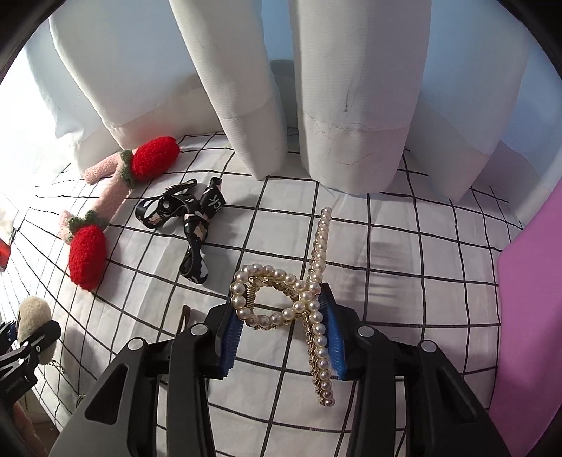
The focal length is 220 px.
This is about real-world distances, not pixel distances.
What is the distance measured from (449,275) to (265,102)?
0.628 ft

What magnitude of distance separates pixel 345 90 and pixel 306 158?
0.080 m

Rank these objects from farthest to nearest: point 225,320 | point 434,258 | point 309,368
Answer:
point 434,258 → point 309,368 → point 225,320

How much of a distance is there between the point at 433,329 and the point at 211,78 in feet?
0.764

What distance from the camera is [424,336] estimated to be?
113mm

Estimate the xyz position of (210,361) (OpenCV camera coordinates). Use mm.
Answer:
(-25, 42, 64)

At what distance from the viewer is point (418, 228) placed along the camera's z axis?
0.503ft

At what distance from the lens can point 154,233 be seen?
171 millimetres

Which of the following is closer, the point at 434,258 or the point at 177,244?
the point at 434,258

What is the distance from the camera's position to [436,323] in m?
0.116

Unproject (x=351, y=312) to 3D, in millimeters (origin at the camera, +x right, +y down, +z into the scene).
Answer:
(30, 32, 88)

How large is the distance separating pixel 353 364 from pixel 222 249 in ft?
0.407

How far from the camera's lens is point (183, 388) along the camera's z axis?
1.83 inches

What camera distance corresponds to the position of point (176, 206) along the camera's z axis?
166 mm

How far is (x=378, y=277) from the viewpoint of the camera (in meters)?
0.138

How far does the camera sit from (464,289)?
0.404ft

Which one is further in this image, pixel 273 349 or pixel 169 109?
pixel 169 109
